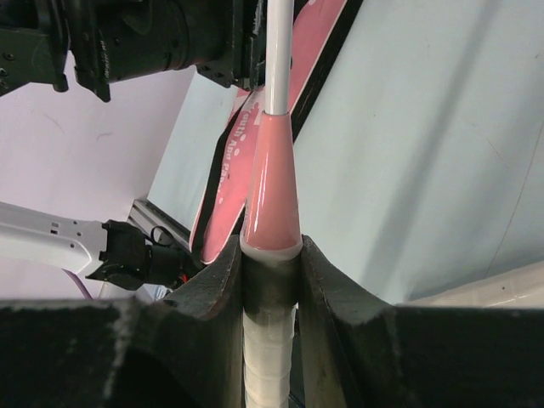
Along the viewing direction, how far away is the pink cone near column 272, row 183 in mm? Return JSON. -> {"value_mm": 103}
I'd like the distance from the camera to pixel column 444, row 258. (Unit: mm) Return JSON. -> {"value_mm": 278}
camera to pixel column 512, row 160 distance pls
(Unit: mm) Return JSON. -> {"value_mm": 260}
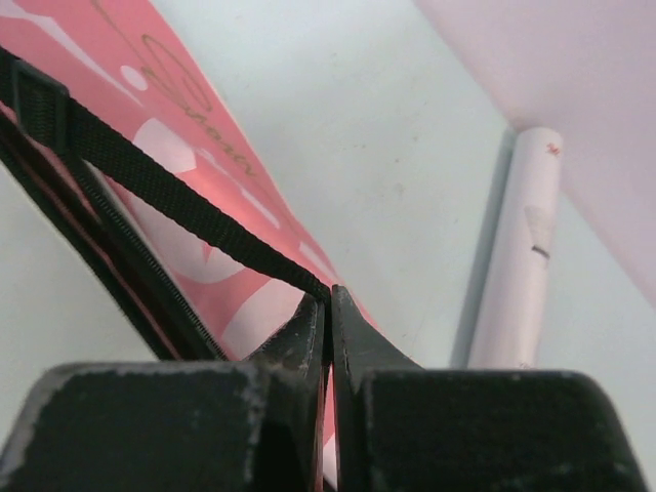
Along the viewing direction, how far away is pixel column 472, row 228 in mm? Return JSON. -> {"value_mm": 499}
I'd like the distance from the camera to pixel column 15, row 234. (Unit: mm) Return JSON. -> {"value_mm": 267}
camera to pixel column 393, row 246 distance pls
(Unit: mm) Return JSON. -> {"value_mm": 427}
